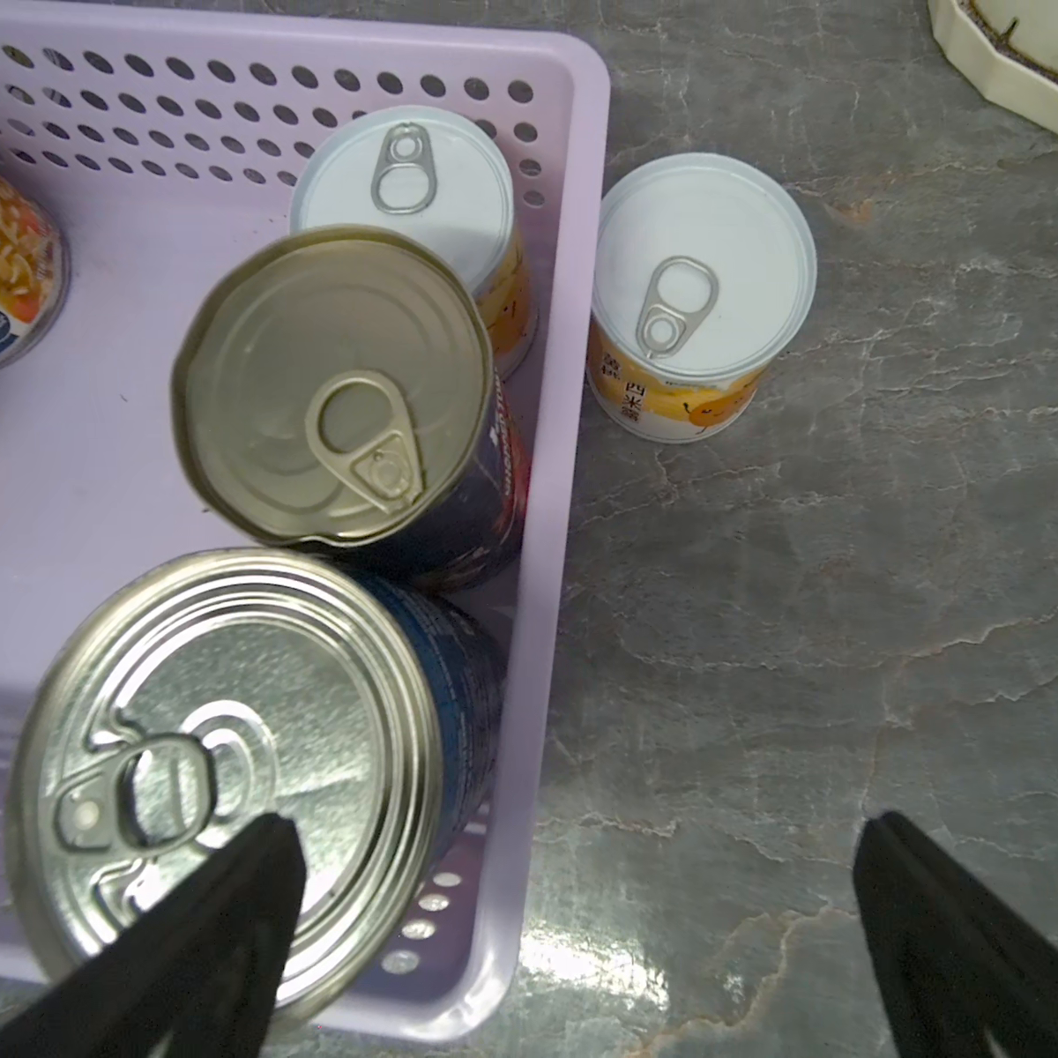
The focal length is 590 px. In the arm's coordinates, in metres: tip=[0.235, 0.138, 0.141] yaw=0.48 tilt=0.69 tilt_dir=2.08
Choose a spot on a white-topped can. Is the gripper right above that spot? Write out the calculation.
White-topped can: at (706, 248)
Spot straight below the gripper: (583, 746)
Gap right in the picture ≈ 0.040 m
Gap up in the picture ≈ 0.151 m
Picture right, in the arm's axes = (cos(yaw), sin(yaw)) = (cos(0.48), sin(0.48)) = (0.887, 0.462)
Picture up, in the arm's axes = (-sin(yaw), cos(yaw)) = (-0.462, 0.887)
Move = gap right × picture right + gap up × picture up = 0.040 × (0.887, 0.462) + 0.151 × (-0.462, 0.887) = (-0.034, 0.152) m
Target = tip + move = (0.235, 0.138) + (-0.034, 0.152) = (0.201, 0.290) m
Distance to move = √((-0.034)² + 0.152²) = 0.156 m
Lined up (within 0.02 m)? 0.156 ≥ 0.02, so no
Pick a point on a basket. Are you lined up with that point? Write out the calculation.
Basket: at (160, 119)
Spot straight below the gripper: (583, 746)
Gap right in the picture ≈ -0.160 m
Gap up in the picture ≈ 0.214 m
Picture right, in the arm's axes = (cos(yaw), sin(yaw)) = (cos(0.48), sin(0.48)) = (0.887, 0.462)
Picture up, in the arm's axes = (-sin(yaw), cos(yaw)) = (-0.462, 0.887)
Move = gap right × picture right + gap up × picture up = -0.160 × (0.887, 0.462) + 0.214 × (-0.462, 0.887) = (-0.241, 0.116) m
Target = tip + move = (0.235, 0.138) + (-0.241, 0.116) = (-0.006, 0.254) m
Distance to move = √((-0.241)² + 0.116²) = 0.267 m
Lined up (within 0.02 m)? 0.267 ≥ 0.02, so no
